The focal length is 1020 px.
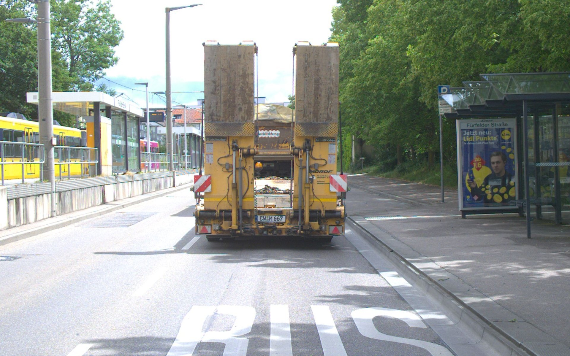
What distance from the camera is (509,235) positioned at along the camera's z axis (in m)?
17.3

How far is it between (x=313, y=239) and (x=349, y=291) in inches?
189

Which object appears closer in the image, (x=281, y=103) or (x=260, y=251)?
(x=260, y=251)

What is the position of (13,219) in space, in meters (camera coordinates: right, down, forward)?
(-5.41, 0.89, 20.41)

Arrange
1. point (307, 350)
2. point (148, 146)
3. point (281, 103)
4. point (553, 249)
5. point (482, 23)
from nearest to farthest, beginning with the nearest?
1. point (307, 350)
2. point (553, 249)
3. point (482, 23)
4. point (281, 103)
5. point (148, 146)

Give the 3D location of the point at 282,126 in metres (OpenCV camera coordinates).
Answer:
(-0.03, -1.29, 27.65)

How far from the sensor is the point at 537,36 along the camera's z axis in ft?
64.3

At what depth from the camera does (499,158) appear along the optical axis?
2230 centimetres

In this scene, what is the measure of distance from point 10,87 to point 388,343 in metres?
58.1

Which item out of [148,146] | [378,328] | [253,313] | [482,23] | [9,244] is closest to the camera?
[378,328]

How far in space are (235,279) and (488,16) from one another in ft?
28.6

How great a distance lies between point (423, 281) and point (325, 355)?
4.55m

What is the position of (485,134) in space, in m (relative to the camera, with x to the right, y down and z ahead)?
(4.44, -0.87, 22.28)

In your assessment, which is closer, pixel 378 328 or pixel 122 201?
pixel 378 328

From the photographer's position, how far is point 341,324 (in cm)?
957

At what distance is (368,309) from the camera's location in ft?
34.9

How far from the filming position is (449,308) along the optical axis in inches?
410

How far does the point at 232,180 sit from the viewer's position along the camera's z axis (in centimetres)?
1658

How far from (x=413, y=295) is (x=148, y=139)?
101 ft

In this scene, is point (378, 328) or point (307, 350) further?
point (378, 328)

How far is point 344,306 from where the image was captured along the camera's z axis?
10825mm

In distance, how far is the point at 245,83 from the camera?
16428 mm

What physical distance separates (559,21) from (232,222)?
6.12 metres
